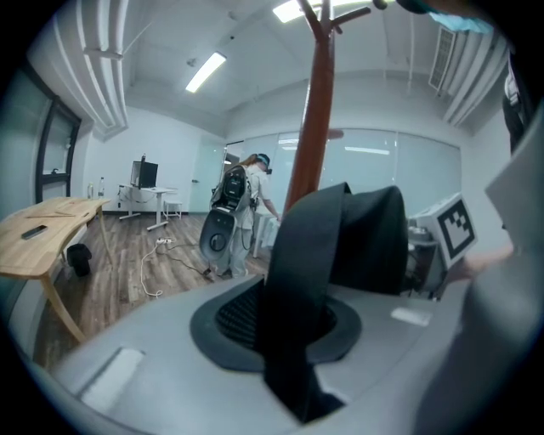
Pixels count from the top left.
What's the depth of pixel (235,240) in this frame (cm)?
About 128.0 centimeters
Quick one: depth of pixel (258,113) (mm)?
About 2982 millimeters
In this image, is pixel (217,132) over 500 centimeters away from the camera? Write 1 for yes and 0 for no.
0
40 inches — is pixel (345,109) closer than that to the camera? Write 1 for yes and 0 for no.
0
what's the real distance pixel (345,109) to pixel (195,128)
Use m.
About 3.787 meters
